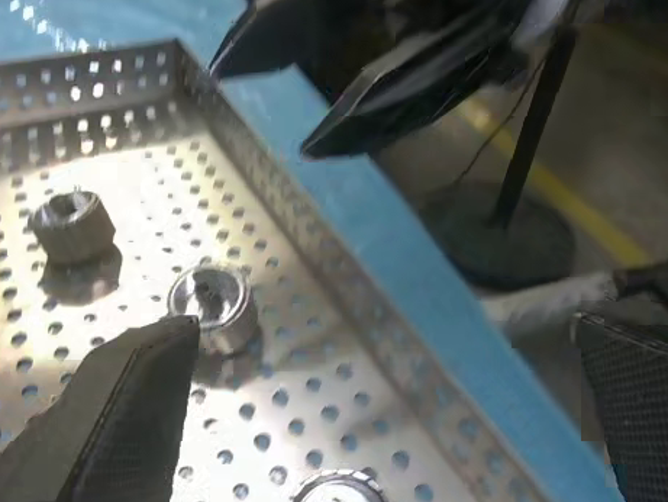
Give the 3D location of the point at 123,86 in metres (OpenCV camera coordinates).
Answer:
(-0.137, -0.107, 0.375)

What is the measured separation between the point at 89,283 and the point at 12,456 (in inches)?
8.51

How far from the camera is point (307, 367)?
234 mm

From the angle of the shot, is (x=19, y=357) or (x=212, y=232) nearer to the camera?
(x=19, y=357)

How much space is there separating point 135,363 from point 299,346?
168 millimetres

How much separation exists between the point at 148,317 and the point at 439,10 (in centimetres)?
17.1

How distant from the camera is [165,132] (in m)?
0.359

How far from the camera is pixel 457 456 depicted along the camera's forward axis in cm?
20.5

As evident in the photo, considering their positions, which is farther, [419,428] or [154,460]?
[419,428]

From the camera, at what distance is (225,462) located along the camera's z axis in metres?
0.202

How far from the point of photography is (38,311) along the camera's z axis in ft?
0.817

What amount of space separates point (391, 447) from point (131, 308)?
13.0 cm

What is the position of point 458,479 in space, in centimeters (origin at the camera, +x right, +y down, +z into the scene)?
(4.5, 8.2, 20.1)

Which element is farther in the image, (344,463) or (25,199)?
(25,199)

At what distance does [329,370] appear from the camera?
234 mm

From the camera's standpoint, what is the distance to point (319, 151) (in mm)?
202

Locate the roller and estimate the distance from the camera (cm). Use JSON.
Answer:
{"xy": [218, 312], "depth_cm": 24.1}

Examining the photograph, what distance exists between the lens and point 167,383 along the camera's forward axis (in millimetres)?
83
